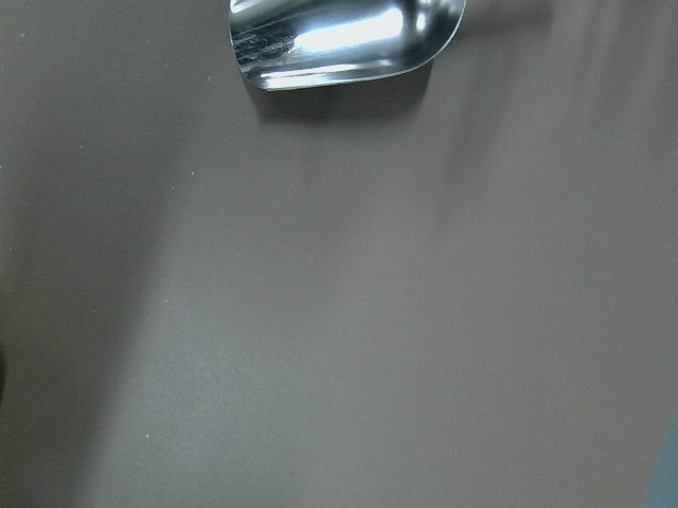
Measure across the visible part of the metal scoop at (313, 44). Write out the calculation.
Real span ≈ 13.4 cm
Endpoints: (232, 44), (446, 44)
Span in pixels = 446 - 232 = 214 px
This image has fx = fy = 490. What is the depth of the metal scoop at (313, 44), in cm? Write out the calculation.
Distance from the camera = focal length * real span / span in pixels = 490 * 13.4 / 214 = 30.7 cm
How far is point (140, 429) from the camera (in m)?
0.33
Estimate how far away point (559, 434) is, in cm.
37.8
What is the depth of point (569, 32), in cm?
35.3
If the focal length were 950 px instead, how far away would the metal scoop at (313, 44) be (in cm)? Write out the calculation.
Distance from the camera = focal length * real span / span in pixels = 950 * 13.4 / 214 = 59.5 cm
